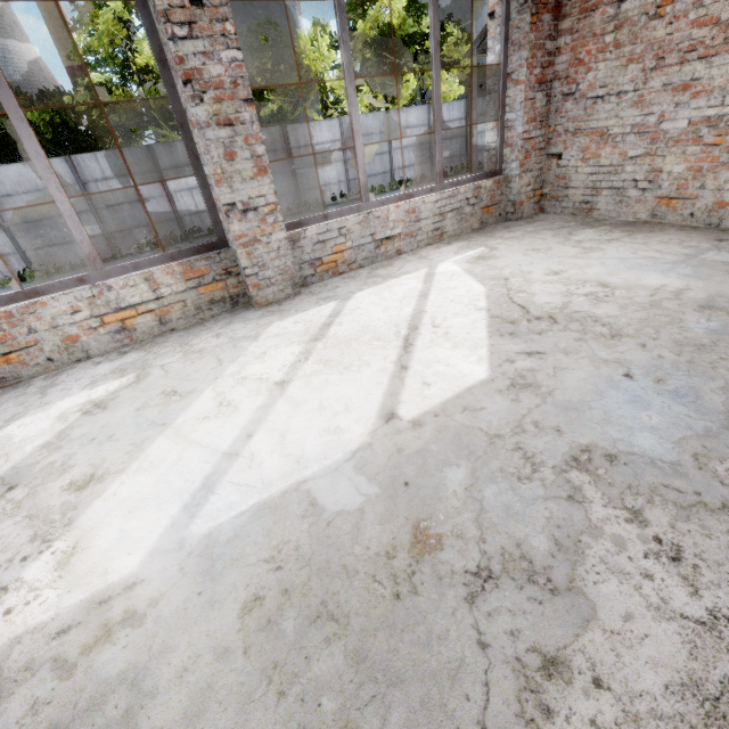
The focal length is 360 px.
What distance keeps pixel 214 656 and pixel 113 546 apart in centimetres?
87

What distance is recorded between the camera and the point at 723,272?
3385 mm

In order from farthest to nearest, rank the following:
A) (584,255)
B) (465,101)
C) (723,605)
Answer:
(465,101) → (584,255) → (723,605)

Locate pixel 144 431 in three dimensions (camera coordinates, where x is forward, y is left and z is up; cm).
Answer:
(261, 158, -48)

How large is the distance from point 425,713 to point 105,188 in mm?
18974

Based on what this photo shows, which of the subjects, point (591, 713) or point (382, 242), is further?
point (382, 242)

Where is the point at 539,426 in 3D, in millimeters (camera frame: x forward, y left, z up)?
(2094, -1004, -357)

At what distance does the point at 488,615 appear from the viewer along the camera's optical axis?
1340 mm

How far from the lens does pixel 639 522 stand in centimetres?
155

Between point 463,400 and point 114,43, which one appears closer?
point 463,400

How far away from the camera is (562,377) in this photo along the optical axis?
8.00ft

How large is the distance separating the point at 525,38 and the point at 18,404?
7.20 meters

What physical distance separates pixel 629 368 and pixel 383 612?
2173 mm

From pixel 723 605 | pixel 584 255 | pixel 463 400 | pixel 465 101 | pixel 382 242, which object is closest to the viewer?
pixel 723 605

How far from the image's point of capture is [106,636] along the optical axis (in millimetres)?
1473

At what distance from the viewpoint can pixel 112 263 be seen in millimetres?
14258

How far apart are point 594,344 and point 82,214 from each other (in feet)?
60.3

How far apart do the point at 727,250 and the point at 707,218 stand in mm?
964

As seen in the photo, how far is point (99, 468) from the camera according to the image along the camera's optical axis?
7.68 ft

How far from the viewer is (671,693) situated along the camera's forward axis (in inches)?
43.3

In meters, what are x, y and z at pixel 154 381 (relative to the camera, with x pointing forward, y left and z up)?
(3.22, 1.86, -0.15)

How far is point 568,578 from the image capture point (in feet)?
4.61

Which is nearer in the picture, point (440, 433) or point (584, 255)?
point (440, 433)
